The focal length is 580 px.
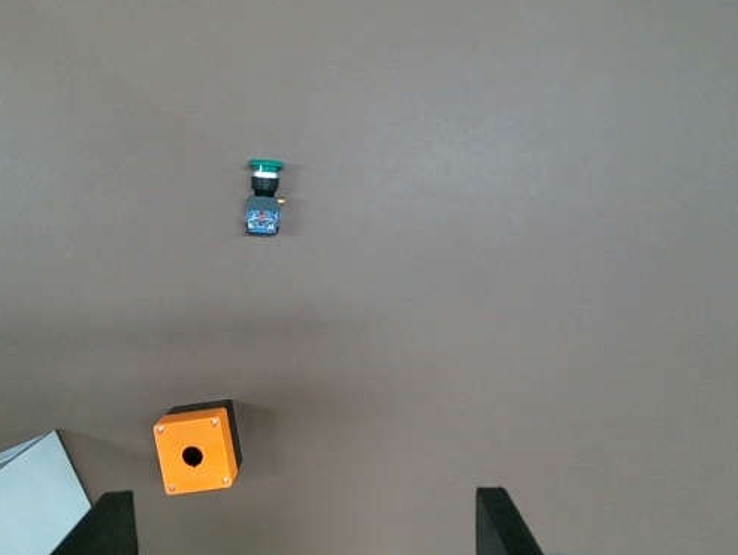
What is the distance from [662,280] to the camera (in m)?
0.645

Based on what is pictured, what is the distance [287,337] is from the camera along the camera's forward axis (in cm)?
65.0

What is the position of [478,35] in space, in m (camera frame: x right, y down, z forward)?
(0.114, -0.254, 0.613)

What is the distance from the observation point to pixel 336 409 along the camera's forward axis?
66.0cm

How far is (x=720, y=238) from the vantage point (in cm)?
64.0

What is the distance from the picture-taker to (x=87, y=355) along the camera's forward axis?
0.650 m

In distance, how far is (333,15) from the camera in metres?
0.609

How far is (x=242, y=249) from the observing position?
2.092 ft

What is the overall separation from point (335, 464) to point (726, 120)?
0.568 m

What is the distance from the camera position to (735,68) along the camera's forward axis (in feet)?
2.032

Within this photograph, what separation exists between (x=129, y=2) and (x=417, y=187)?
1.200 ft

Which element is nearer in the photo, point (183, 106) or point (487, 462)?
point (183, 106)

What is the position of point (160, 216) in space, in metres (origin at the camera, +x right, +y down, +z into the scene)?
(-0.232, -0.068, 0.632)

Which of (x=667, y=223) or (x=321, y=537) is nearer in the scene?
(x=667, y=223)

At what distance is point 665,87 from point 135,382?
665mm

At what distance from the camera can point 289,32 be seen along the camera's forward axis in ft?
2.003

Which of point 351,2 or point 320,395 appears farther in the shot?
point 320,395

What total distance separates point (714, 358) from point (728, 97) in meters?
0.281

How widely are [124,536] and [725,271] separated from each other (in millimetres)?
679

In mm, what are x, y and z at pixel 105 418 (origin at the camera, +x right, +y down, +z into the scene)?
(-309, 165, 659)

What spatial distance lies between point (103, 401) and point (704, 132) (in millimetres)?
729
